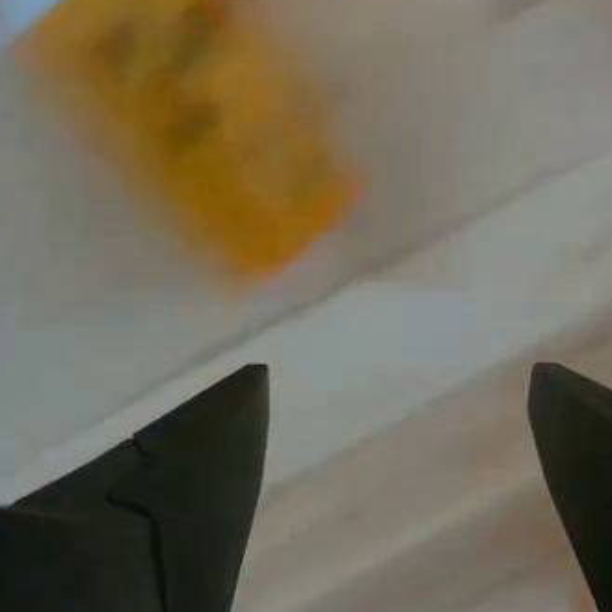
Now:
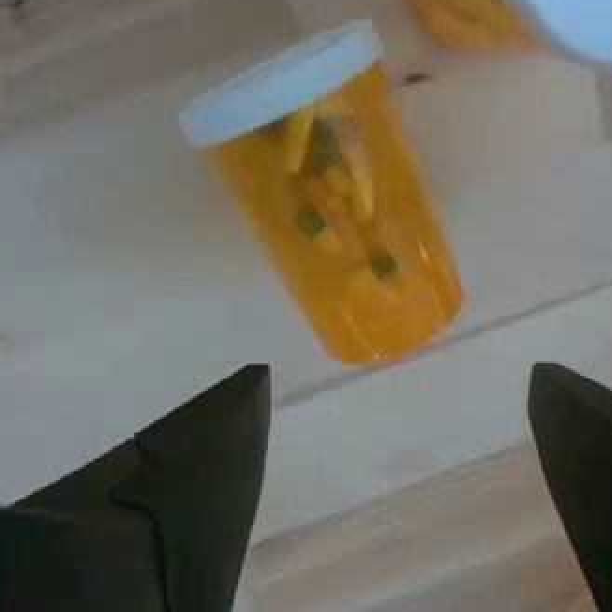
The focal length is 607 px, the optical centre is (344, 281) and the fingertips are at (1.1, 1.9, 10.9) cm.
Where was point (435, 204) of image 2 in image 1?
[333, 117]
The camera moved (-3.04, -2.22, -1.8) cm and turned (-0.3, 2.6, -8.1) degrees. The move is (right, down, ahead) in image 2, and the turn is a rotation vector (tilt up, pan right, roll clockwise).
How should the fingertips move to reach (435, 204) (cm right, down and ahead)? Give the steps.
In image 1: (333, 117)
Lens distortion: small
Corrected for the turn = (333, 117) rotated by (0.3, -2.6, 8.1) degrees = (329, 112)
Disparity in x = 329 - 435 = -106 px
Pixels from centre = 329 - 344 = -15 px
Depth = (focal length * move right - pixels from centre * move ahead) / disparity = (607 * (-3.04) - (-15) * (-1.8)) / (-106) = (-1845.28 - 27) / (-106) = -1872.28 / (-106) = 17.7 cm
Right of the camera = (x - centre x) * depth / focal length = (435 - 344) * 17.7 / 607 = 2.7 cm
Down from the camera = (y - centre y) * depth / focal length = (204 - 281) * 17.7 / 607 = -2.2 cm
Offset = (right, down, depth) - fingertips = (2.7, -2.2, 17.7) - (1.1, 1.9, 10.9) = (1.6, -4.1, 6.8) cm
Between the fingers? no
